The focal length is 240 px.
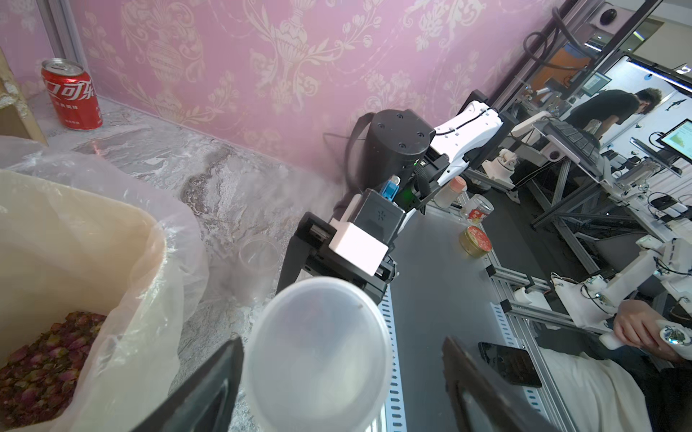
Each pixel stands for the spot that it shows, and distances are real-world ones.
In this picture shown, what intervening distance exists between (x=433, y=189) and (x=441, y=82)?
0.44 meters

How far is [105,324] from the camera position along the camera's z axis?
0.519ft

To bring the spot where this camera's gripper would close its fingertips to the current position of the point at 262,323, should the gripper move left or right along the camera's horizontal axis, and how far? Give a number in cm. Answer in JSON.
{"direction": "left", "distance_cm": 3.0}

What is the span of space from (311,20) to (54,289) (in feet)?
2.01

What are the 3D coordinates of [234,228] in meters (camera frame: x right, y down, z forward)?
(-0.235, 0.033, 0.525)

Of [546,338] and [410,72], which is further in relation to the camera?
[546,338]

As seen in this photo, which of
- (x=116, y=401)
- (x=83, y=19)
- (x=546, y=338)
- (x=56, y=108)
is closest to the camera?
(x=116, y=401)

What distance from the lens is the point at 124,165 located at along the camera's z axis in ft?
1.68

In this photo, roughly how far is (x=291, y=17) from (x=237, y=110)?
27.0cm

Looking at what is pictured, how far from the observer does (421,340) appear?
21.17 inches

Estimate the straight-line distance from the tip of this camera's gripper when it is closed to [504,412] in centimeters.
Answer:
5.3

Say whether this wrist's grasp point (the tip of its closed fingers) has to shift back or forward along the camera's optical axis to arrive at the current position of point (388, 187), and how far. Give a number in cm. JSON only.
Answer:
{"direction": "forward", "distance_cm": 8.0}

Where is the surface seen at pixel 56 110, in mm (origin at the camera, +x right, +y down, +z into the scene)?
(-571, -190, 482)

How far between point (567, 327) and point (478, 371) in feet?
3.36

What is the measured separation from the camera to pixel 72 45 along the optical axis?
57.0cm

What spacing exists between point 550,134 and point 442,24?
33.3 cm

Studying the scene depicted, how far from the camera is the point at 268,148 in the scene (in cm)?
76.4

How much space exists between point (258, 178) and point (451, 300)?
593 mm

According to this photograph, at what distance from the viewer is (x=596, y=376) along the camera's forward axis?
71.4 cm

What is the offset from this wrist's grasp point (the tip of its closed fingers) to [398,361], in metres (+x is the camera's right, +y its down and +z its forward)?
(0.111, 0.229, 0.391)

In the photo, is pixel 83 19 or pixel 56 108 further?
pixel 83 19

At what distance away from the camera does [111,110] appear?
0.59m

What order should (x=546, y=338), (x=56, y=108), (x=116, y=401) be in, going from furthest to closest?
1. (x=546, y=338)
2. (x=56, y=108)
3. (x=116, y=401)

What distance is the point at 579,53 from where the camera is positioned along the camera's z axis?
0.51 m

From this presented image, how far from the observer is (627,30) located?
46.7 cm

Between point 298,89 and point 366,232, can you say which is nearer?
point 366,232

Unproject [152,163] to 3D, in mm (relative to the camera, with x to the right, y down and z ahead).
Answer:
(-426, -102, 542)
